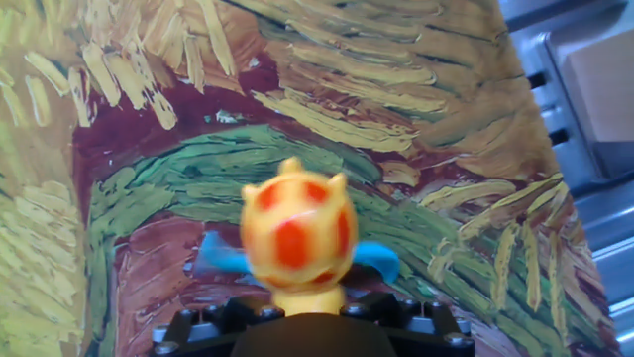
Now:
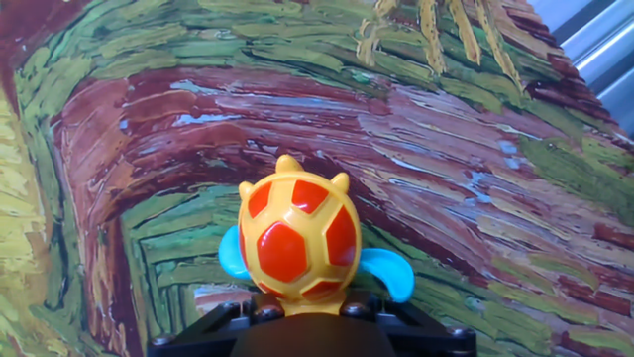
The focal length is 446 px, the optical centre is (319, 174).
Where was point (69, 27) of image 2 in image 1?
[162, 155]
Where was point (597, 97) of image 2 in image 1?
out of view
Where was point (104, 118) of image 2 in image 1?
[170, 254]
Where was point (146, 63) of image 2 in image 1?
[227, 216]
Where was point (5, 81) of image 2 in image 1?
[82, 189]
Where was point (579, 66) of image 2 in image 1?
[620, 339]
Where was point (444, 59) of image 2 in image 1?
[506, 298]
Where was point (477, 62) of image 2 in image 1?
[535, 310]
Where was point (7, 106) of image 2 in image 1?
[77, 214]
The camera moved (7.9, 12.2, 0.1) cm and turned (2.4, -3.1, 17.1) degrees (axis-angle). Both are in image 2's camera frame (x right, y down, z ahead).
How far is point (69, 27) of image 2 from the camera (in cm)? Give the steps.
In image 1: (162, 155)
Lens distortion: small
Without the rotation = (162, 155) rotated by (-2.4, 3.1, -17.1) degrees = (192, 216)
Disparity in y = 216 - 27 = 189 px
Pixels from centre = 216 - 174 = 42 px
Depth = (focal length × move down - pixels from centre × move ahead) / disparity = (446 × 12.2 - 42 × 0.1) / 189 = (5441.2 - 4.2) / 189 = 5437 / 189 = 28.8 cm
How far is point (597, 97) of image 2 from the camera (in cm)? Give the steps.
In image 1: out of view, so can't triangulate
Depth ≈ 27.8 cm
